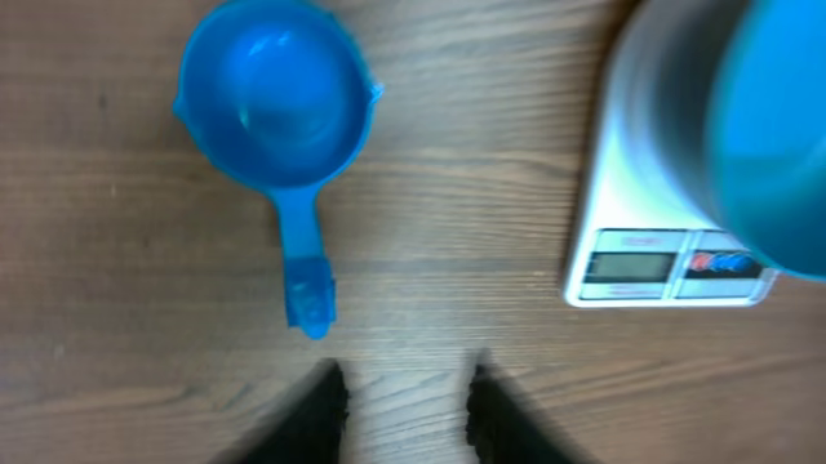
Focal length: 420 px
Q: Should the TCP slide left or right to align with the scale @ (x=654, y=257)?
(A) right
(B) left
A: (A) right
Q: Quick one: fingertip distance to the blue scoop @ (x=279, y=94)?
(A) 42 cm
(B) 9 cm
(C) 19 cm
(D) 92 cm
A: (C) 19 cm
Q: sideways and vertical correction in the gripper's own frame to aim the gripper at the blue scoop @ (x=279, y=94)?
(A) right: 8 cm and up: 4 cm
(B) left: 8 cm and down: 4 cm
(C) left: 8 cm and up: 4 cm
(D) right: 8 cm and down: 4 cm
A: (C) left: 8 cm and up: 4 cm
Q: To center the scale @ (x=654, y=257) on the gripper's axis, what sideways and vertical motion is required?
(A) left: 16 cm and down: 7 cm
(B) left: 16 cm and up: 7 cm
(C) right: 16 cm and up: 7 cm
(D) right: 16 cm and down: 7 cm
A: (D) right: 16 cm and down: 7 cm
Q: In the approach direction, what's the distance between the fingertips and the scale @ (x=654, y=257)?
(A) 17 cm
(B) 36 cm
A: (A) 17 cm
